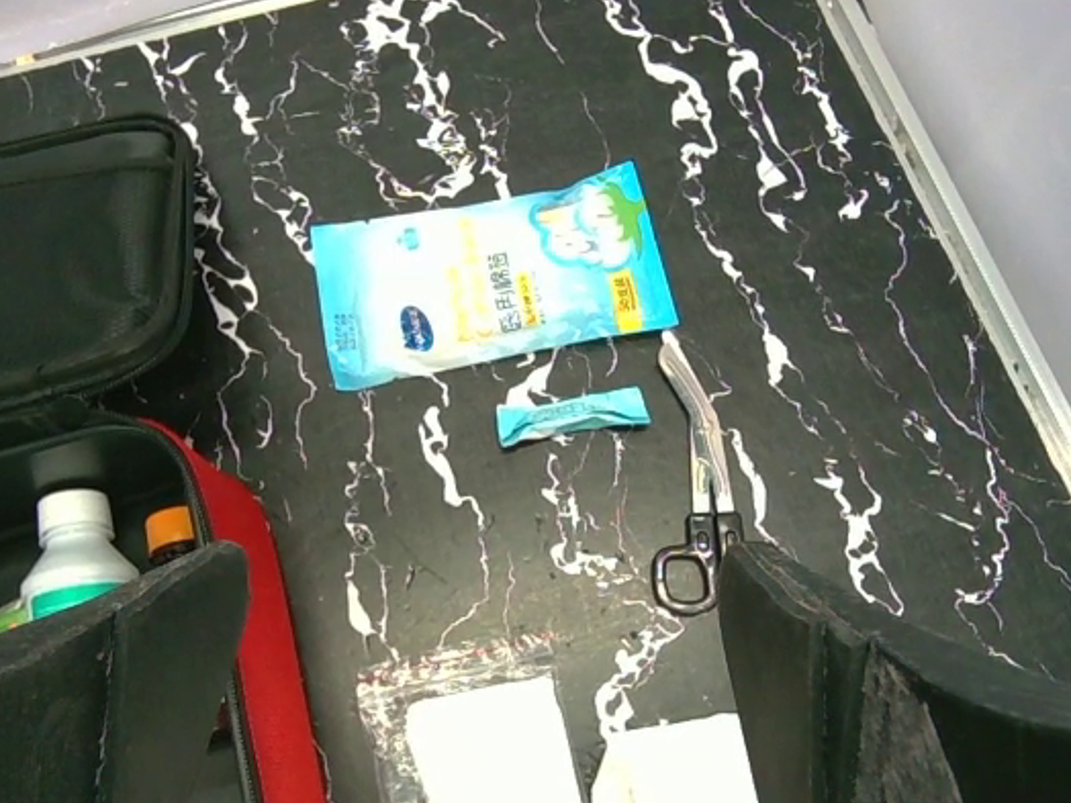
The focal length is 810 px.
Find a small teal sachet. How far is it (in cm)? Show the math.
Position in the image: (575, 413)
Endpoints: (498, 427), (646, 406)
Apparent span = √((646 - 498)² + (427 - 406)²) = 149 px
True span ≈ 7.4 cm
Depth = focal length · true span / apparent span = 810 · 7.4 / 149 = 40.2 cm
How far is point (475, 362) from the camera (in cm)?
40.8
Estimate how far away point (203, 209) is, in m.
0.438
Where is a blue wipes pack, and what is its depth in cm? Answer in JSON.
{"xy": [493, 276], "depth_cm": 40.6}
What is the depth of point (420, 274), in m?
0.410
